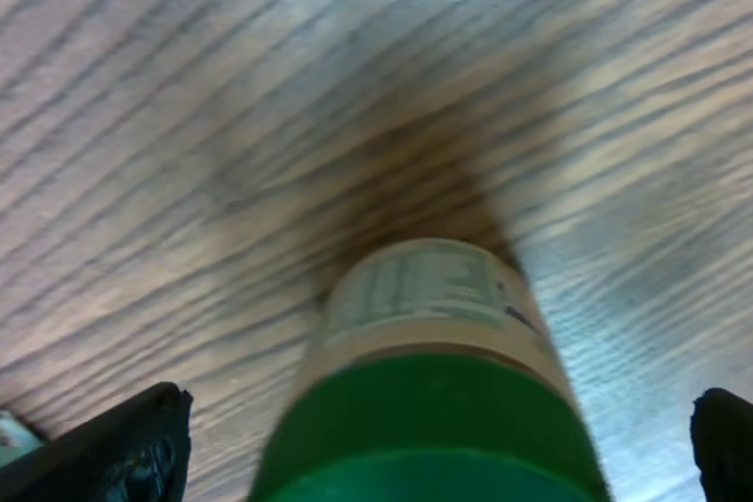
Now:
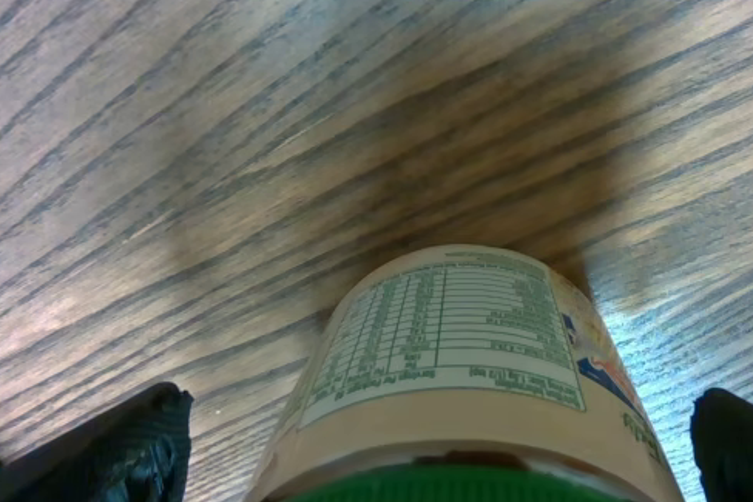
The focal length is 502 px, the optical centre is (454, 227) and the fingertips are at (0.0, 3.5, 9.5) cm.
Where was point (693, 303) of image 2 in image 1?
[601, 280]
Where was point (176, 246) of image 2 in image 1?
[206, 245]
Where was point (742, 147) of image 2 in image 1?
[627, 165]
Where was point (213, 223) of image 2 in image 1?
[236, 227]
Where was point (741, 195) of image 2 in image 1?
[629, 199]
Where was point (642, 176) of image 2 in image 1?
[558, 187]
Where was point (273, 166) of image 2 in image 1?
[285, 183]
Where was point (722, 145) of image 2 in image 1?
[613, 163]
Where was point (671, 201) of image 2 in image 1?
[579, 204]
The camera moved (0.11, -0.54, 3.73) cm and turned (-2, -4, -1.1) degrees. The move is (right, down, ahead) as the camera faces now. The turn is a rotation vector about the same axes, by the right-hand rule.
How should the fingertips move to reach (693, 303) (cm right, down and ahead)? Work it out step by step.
In image 1: (601, 280)
Lens distortion: small
Corrected for the turn = (601, 280) rotated by (2, 4, 1.1) degrees = (638, 267)
Shift in x = 638 - 693 = -55 px
Pixels from centre = 638 - 454 = 184 px
Depth = (focal length × move right - pixels from centre × move ahead) / shift = (502 × 0.11 - 184 × 3.73) / (-55) = (55.22 - 686.32) / (-55) = -631.1 / (-55) = 11.5 cm
Right of the camera = (x - centre x) × depth / focal length = (693 - 454) × 11.5 / 502 = 5.5 cm
Down from the camera = (y - centre y) × depth / focal length = (303 - 227) × 11.5 / 502 = 1.7 cm
From the fingertips = (right, down, depth) - fingertips = (5.5, 1.7, 11.5) - (0.0, 3.5, 9.5) = (5.5, -1.8, 2.0) cm
Would the fingertips close on that exact spot? no
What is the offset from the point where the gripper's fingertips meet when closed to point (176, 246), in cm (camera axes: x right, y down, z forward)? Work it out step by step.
In image 1: (206, 245)
Lens distortion: small
Corrected for the turn = (206, 245) rotated by (2, 4, 1.1) degrees = (248, 223)
Shift in x = 248 - 176 = 72 px
Pixels from centre = 248 - 454 = -206 px
Depth = (focal length × move right - pixels from centre × move ahead) / shift = (502 × 0.11 - (-206) × 3.73) / 72 = (55.22 - (-768.38)) / 72 = 823.6 / 72 = 11.4 cm
Right of the camera = (x - centre x) × depth / focal length = (176 - 454) × 11.4 / 502 = -6.3 cm
Down from the camera = (y - centre y) × depth / focal length = (246 - 227) × 11.4 / 502 = 0.4 cm
From the fingertips = (right, down, depth) - fingertips = (-6.3, 0.4, 11.4) - (0.0, 3.5, 9.5) = (-6.3, -3.1, 1.9) cm
Would the fingertips close on that exact spot? no
